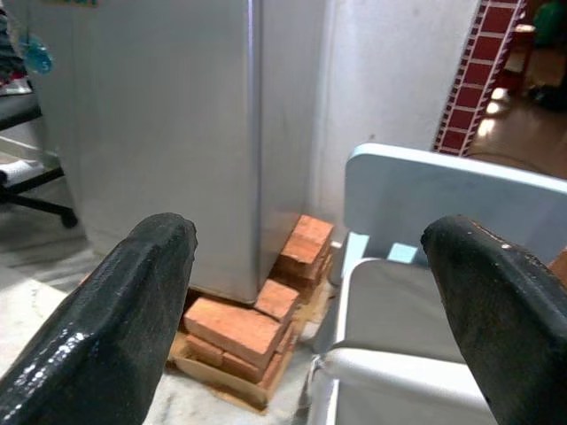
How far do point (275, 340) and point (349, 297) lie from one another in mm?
298

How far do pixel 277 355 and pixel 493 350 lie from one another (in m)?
0.853

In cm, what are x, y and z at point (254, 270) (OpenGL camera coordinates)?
(-7.0, -13.1, -78.1)

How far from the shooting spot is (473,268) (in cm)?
7.7

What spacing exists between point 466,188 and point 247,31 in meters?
0.399

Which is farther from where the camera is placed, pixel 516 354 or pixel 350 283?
pixel 350 283

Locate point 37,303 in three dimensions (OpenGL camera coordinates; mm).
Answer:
(-734, -270, -1029)

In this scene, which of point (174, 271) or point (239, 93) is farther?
point (239, 93)

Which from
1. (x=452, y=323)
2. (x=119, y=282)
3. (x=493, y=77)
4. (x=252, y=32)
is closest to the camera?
(x=119, y=282)

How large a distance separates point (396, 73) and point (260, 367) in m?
0.746

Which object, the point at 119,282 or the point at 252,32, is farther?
the point at 252,32

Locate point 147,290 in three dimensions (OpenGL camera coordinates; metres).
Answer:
(-0.026, -0.015, -0.067)

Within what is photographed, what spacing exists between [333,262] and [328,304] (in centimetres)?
12.9

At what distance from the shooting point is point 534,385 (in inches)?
2.41

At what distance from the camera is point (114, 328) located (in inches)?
2.27

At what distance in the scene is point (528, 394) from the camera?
0.063 meters

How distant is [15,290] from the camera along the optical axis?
1.063m

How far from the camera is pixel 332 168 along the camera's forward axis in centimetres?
103.0

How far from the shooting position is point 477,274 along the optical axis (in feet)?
0.248

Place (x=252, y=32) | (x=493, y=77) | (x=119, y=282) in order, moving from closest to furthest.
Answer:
(x=119, y=282)
(x=252, y=32)
(x=493, y=77)

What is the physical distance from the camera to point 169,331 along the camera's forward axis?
3.22 inches

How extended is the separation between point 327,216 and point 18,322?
940 millimetres

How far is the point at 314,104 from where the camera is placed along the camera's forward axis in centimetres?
92.5
